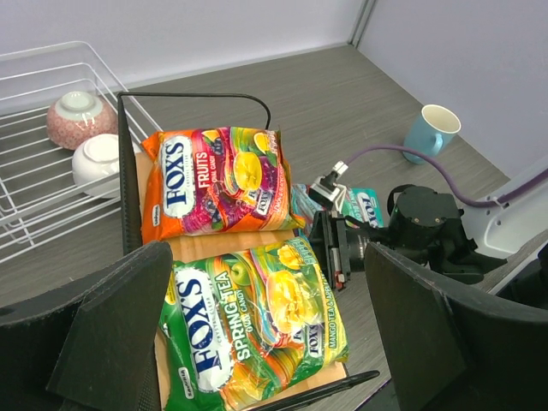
Input: Advance the TCP 30 cm along its approach direction: would it remain short of the orange-red bag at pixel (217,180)? (Y/N)
Output: N
Input: Relative to the hand, does the orange-red bag fall on the left or right?
Output: left
